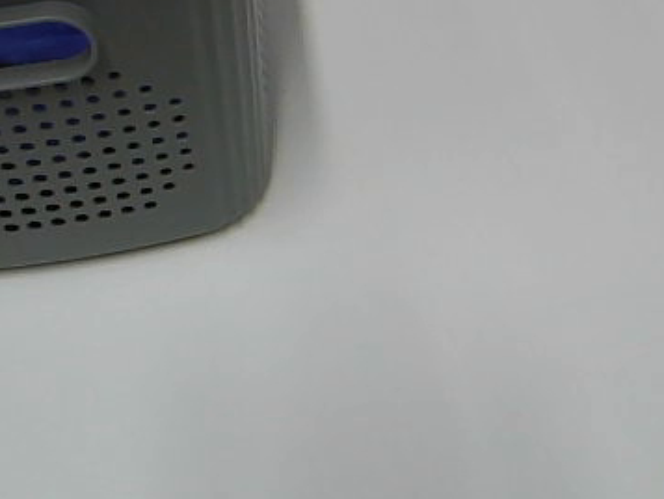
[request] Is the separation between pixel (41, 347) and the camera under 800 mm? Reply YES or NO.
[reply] YES
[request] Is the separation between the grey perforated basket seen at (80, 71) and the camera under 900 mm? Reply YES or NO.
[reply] YES
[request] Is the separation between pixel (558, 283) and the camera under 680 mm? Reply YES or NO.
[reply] YES
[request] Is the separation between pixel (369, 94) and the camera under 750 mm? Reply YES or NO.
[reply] YES
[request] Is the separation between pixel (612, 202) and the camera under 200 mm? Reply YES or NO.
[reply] NO
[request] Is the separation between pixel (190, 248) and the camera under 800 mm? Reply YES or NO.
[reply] YES
